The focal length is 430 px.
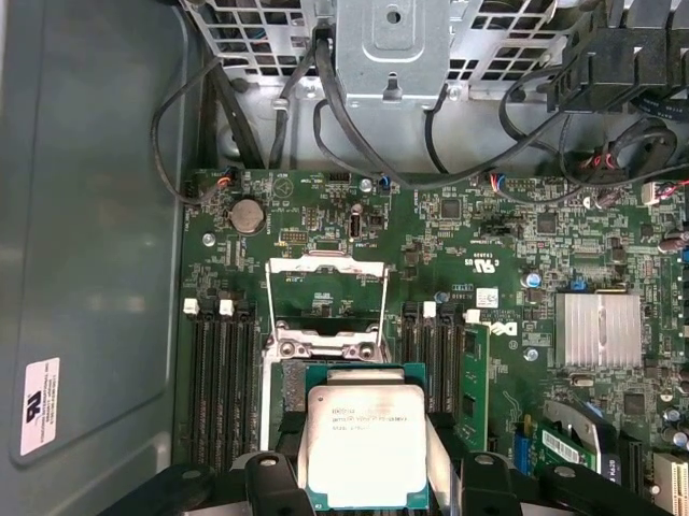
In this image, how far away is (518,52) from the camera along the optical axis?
0.236 meters

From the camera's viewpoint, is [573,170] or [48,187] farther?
[573,170]

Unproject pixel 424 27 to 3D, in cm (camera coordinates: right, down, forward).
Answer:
(3.6, -10.1, 18.2)

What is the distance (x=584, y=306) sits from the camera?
24.6cm

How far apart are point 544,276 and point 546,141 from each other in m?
0.084

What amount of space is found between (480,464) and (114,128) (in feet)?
0.629

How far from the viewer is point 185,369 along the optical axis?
0.254 m

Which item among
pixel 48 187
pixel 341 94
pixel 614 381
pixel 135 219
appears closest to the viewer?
pixel 48 187

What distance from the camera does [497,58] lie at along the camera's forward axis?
0.244 m

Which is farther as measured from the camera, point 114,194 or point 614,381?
point 614,381

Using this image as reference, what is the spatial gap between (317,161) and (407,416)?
177 mm

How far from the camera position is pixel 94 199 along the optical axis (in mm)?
173

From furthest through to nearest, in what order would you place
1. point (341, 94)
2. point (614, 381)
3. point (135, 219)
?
point (614, 381), point (135, 219), point (341, 94)

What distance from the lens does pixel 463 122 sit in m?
0.275

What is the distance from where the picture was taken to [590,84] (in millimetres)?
188

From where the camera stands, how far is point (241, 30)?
22.4 centimetres

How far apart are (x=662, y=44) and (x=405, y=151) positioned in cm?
13.5

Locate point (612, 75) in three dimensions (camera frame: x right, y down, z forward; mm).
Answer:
(119, -83, 186)

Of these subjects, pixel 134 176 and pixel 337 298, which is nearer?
pixel 134 176

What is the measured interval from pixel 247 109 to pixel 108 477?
0.733ft

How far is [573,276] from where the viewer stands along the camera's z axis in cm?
25.5

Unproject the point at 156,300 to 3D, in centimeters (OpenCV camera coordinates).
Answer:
(-10.2, 2.1, 23.4)

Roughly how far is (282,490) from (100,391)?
126 millimetres
